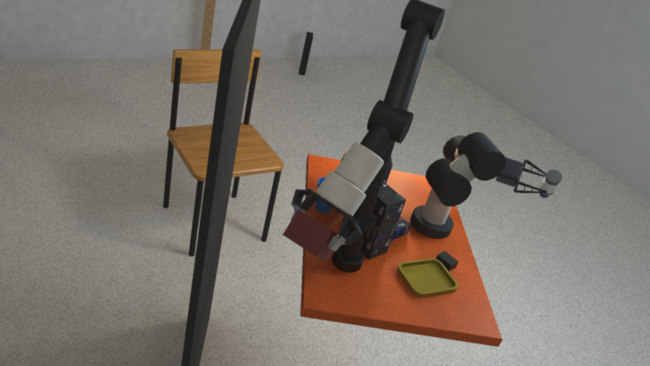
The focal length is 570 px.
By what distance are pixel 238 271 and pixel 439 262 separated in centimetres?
130.9

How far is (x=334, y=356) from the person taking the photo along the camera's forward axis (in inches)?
92.63

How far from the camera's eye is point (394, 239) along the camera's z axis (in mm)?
1632

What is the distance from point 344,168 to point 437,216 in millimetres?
705

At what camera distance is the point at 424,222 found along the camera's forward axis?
5.507 feet

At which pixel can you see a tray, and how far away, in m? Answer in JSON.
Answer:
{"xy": [426, 277], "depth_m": 1.522}

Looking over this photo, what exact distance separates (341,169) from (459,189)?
661mm

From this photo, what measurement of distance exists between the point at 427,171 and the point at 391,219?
0.254m

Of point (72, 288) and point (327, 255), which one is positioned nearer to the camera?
point (327, 255)

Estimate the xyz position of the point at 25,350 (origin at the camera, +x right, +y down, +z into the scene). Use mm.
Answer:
(-1088, 608, 2063)

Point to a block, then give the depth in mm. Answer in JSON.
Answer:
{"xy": [447, 261], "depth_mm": 1569}

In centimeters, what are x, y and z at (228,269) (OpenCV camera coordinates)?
(-45.1, 40.0, 264.1)

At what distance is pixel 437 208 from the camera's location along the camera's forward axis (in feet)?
5.423

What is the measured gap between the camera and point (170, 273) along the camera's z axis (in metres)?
2.536

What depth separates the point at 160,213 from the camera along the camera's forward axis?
2.859 metres

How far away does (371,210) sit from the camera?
138.5 centimetres

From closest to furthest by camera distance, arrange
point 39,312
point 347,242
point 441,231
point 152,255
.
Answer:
point 347,242 → point 441,231 → point 39,312 → point 152,255

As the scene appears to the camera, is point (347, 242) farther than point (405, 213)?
No

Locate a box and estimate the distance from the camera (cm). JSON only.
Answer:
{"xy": [384, 222], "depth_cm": 147.0}

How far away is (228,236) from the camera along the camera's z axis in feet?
9.291
